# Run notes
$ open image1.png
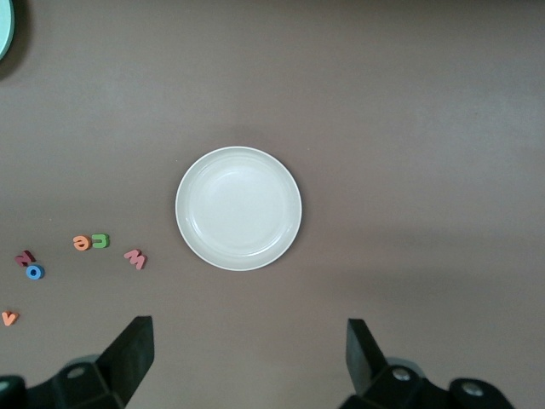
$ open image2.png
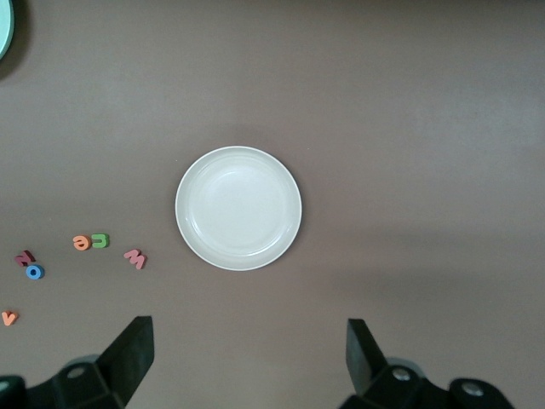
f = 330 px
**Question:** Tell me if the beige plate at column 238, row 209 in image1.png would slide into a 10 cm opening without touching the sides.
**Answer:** No

